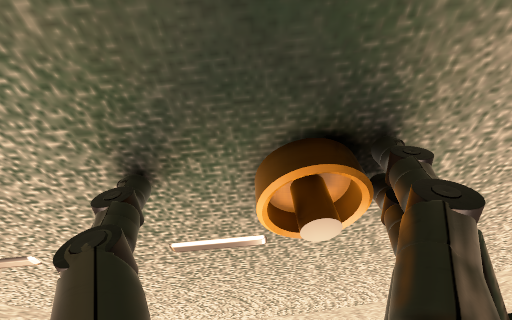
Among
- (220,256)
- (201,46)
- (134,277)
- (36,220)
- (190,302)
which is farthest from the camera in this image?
(190,302)

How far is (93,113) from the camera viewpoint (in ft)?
0.341

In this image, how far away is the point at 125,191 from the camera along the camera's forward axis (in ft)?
0.352

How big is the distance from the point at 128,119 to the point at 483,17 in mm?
159

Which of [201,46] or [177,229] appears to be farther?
[177,229]

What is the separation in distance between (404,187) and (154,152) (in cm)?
11.9

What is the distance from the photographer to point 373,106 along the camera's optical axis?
10.9 centimetres

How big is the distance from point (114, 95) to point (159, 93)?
2.0 cm

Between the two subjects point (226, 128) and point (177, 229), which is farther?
point (177, 229)

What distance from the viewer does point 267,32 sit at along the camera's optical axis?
8.6 centimetres

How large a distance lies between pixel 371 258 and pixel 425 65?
0.635 feet

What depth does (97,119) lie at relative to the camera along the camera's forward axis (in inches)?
4.18

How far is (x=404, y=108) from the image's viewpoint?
11.1cm

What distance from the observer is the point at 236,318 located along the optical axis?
33.2 cm

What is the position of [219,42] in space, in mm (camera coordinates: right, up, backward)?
(-15, 47, -87)

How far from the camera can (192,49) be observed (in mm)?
88

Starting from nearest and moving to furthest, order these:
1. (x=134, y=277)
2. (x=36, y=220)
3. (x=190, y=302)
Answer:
(x=134, y=277) < (x=36, y=220) < (x=190, y=302)

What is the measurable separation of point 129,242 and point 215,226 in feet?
0.290

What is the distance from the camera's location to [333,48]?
0.298 ft

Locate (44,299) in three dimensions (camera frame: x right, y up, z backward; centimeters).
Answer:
(-24.0, -15.8, -24.6)

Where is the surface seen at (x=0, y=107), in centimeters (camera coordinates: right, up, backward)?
(-11.7, 2.4, -10.0)

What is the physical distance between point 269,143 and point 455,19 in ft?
0.303

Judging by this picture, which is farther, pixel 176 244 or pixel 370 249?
pixel 370 249
